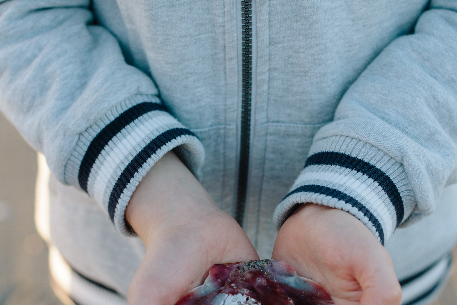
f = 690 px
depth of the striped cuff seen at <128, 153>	36 centimetres
